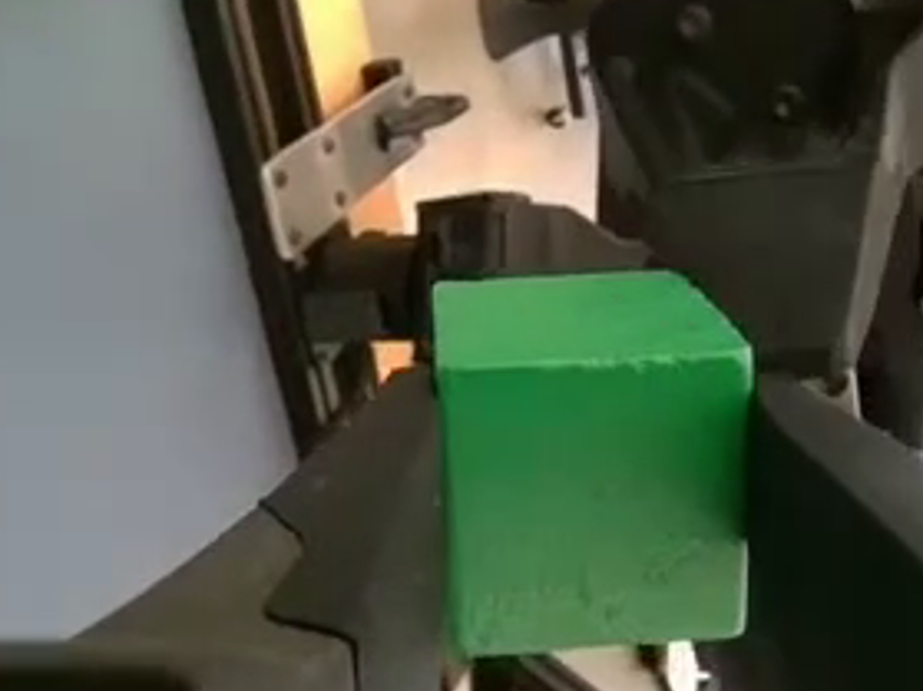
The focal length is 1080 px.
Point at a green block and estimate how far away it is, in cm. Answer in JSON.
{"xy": [597, 365], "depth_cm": 9.6}
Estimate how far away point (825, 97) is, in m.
0.165
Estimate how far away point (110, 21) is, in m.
0.463
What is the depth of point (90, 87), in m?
0.451
